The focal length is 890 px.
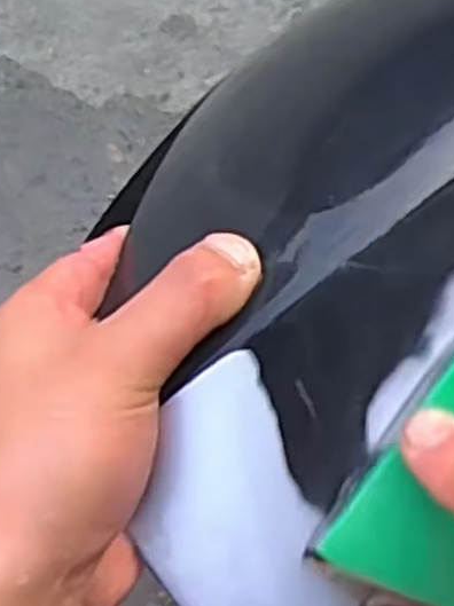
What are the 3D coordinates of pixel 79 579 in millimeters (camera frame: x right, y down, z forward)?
(-40, 75, 237)

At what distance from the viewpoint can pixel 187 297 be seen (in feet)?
0.797

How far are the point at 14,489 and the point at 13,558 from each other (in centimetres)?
1.8

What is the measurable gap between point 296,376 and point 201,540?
55 millimetres

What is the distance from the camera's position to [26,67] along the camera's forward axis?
2.171ft

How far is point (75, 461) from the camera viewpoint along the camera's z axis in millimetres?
226

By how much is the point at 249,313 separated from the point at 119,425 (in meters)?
0.050

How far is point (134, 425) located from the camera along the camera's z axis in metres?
0.236

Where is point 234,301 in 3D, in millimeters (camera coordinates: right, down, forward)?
(2, 0, 251)

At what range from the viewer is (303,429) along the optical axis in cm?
24.9

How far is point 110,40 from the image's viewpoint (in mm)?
668

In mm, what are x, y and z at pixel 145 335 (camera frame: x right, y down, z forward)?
(-22, 9, 237)

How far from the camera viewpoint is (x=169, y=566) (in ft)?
0.841

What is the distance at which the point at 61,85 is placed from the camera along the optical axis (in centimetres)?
66.1

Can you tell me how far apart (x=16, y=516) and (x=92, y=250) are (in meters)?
0.114

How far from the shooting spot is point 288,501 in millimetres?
247
